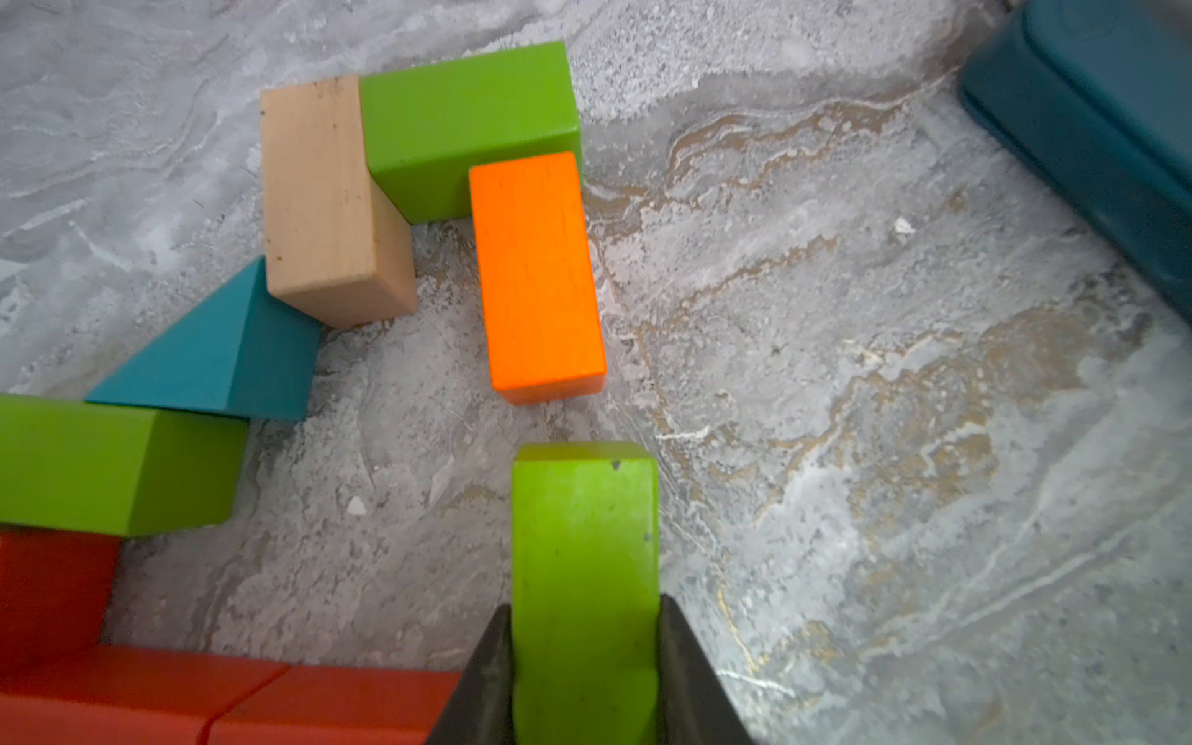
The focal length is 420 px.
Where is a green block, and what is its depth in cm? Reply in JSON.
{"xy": [585, 535], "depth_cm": 8.4}
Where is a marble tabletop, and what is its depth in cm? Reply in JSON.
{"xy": [904, 386], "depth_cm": 13.3}
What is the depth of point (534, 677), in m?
0.082
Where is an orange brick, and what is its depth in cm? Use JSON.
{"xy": [538, 271], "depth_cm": 10.9}
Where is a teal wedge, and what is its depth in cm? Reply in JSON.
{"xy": [218, 367], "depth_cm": 10.6}
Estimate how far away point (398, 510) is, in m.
0.127
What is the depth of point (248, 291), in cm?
10.9
